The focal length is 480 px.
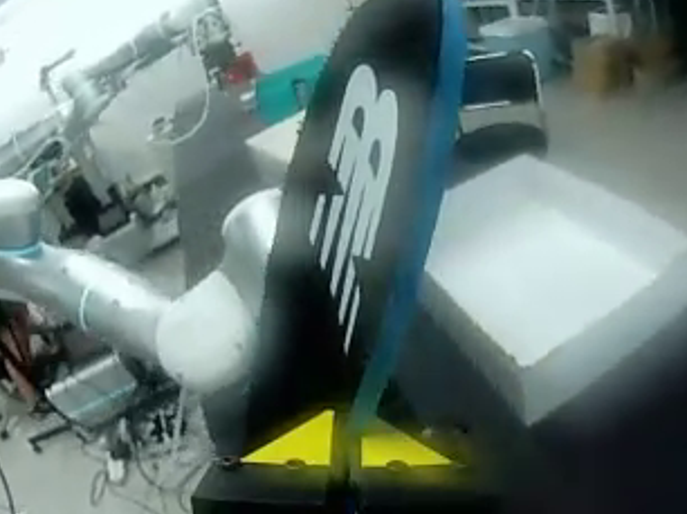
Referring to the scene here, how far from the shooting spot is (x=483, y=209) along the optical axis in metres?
0.755

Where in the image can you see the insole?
[358, 214]

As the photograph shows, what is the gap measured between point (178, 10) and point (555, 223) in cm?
131.1

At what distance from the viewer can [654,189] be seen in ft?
6.087

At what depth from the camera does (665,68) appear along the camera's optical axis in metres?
2.597

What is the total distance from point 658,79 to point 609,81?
43.5 centimetres

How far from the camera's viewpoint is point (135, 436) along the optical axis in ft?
5.826

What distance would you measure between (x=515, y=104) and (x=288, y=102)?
0.821m

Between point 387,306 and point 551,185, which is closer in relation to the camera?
point 387,306

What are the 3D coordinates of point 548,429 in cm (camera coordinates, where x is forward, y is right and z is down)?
(45.8, 22.2, 19.0)

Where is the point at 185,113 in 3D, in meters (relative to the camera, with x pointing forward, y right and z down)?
(3.901, -1.408, -1.259)

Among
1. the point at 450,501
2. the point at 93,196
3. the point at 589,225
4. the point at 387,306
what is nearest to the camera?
the point at 450,501

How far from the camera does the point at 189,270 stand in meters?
1.090

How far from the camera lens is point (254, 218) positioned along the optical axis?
0.454 meters

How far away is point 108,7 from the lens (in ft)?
11.384

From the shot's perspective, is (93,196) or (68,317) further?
(93,196)

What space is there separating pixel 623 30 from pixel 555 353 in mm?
3177

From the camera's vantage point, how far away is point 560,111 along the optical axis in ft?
9.298
